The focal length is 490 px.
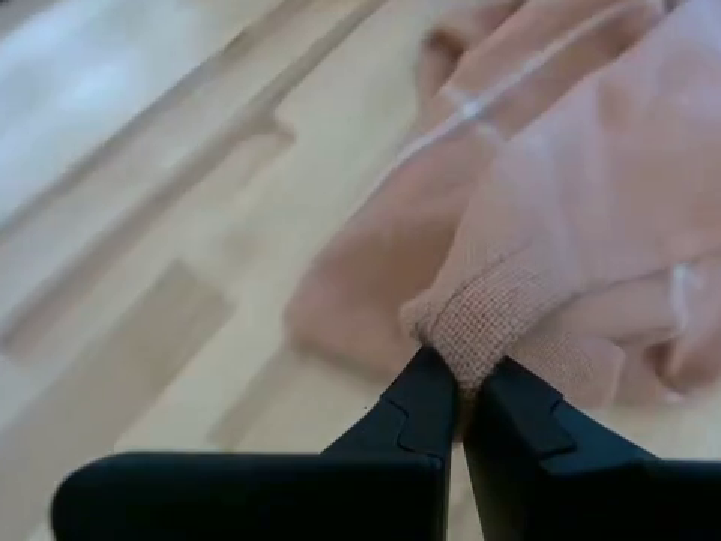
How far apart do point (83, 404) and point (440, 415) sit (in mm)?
210

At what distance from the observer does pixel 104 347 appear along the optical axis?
0.236 m

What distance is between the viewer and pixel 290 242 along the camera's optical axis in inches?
10.23

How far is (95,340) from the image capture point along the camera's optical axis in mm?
237

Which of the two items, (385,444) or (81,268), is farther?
(81,268)

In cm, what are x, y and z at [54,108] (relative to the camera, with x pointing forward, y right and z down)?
(29.9, -18.0, -9.5)

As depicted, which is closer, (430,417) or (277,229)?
(430,417)

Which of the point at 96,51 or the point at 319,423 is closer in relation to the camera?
the point at 319,423

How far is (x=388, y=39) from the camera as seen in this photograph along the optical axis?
0.328 m

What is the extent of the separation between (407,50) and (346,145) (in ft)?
0.297

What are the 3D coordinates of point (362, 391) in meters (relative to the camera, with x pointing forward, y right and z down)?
(0.226, 0.001, 0.056)

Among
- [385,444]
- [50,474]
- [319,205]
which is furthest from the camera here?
[319,205]

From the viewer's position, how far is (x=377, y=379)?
0.228m

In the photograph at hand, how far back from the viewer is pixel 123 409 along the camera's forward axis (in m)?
0.223

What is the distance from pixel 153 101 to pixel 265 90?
66 millimetres

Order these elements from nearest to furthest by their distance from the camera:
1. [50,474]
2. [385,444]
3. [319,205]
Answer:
1. [385,444]
2. [50,474]
3. [319,205]

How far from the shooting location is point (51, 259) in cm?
25.6

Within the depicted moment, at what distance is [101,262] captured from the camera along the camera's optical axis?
0.255 metres

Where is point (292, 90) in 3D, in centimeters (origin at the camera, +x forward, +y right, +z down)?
(30.6, -4.2, -11.2)

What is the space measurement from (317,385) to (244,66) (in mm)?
210

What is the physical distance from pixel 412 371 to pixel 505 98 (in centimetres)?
21.4

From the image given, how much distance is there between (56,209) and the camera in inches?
10.57

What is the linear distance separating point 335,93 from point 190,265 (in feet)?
0.456
